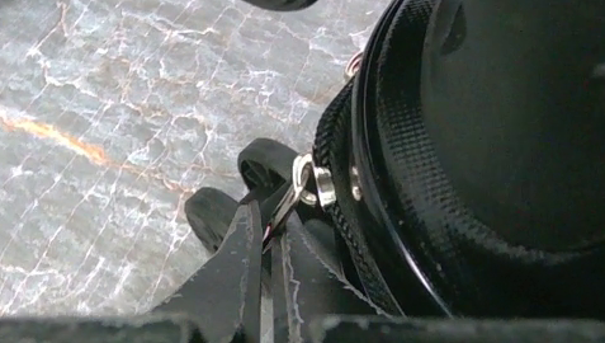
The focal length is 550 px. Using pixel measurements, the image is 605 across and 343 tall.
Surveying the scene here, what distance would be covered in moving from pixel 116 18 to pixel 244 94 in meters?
0.10

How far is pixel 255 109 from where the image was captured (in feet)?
0.92

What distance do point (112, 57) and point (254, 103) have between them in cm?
8.6

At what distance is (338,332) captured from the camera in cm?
3.4

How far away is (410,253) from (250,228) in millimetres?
40

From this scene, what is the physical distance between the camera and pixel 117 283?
0.763 feet

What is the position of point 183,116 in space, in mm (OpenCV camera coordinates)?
(-61, -28, 277)

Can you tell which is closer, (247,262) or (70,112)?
(247,262)

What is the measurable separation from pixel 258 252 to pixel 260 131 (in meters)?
0.17

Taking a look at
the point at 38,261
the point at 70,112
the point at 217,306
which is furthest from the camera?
the point at 70,112

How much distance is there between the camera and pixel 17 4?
0.32m

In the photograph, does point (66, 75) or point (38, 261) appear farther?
point (66, 75)

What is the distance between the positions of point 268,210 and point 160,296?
0.370 ft

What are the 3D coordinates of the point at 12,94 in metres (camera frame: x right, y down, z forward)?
(-0.155, -0.041, 0.282)

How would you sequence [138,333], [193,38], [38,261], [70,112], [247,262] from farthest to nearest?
1. [193,38]
2. [70,112]
3. [38,261]
4. [247,262]
5. [138,333]

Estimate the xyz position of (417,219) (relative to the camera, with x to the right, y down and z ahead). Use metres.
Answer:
(0.019, 0.008, 0.094)

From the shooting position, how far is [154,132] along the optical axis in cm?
27.2

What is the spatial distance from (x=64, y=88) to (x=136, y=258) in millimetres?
110

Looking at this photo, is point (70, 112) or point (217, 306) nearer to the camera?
point (217, 306)

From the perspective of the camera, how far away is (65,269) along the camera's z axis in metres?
0.23

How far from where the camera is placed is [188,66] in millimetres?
293

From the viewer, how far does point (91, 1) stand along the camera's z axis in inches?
12.50

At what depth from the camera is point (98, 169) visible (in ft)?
0.85
